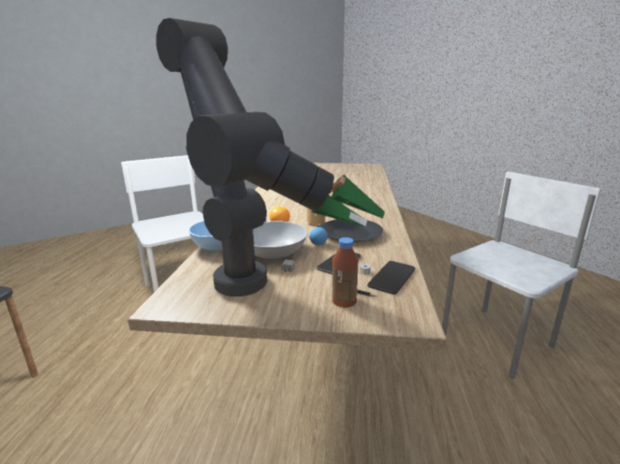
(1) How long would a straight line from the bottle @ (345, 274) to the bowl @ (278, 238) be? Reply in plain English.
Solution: The 3D distance between the bottle @ (345, 274) and the bowl @ (278, 238) comes to 15.8 inches.
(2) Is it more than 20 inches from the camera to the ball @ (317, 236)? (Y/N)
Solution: Y
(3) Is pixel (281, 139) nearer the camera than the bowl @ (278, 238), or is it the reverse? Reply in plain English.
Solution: Of pixel (281, 139) and the bowl @ (278, 238), the one in front from the camera's view is pixel (281, 139).
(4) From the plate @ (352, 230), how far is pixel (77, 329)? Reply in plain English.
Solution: The estimated distance from pixel (77, 329) to the plate @ (352, 230) is 69.5 inches.
